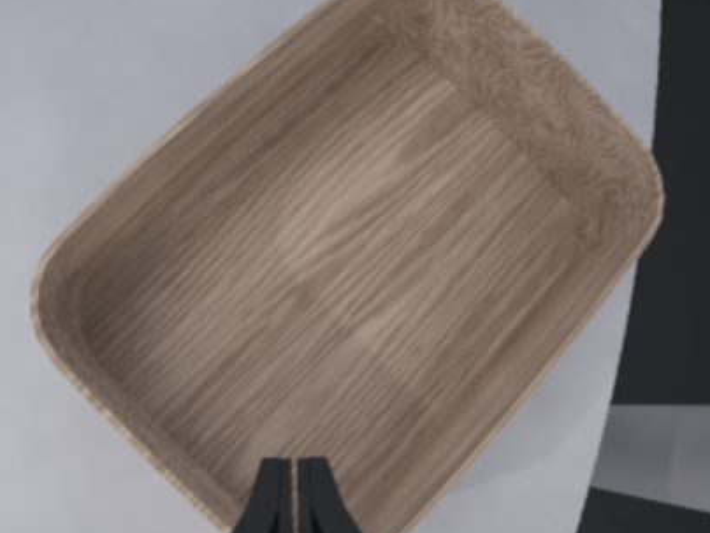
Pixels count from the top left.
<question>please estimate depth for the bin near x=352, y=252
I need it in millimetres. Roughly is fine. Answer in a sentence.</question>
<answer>The camera is 345 millimetres from the bin near x=352, y=252.</answer>
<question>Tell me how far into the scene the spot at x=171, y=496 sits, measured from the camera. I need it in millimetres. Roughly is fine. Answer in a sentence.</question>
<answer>The depth is 306 millimetres.</answer>
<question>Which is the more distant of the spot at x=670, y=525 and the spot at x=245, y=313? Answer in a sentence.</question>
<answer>I think the spot at x=670, y=525.</answer>
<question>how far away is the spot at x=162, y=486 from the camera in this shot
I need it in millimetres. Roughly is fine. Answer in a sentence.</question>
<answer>It's about 306 millimetres away.</answer>
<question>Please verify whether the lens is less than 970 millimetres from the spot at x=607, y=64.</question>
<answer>Yes.</answer>
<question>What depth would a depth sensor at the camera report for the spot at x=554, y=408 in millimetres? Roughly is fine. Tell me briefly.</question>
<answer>353 millimetres, roughly.</answer>
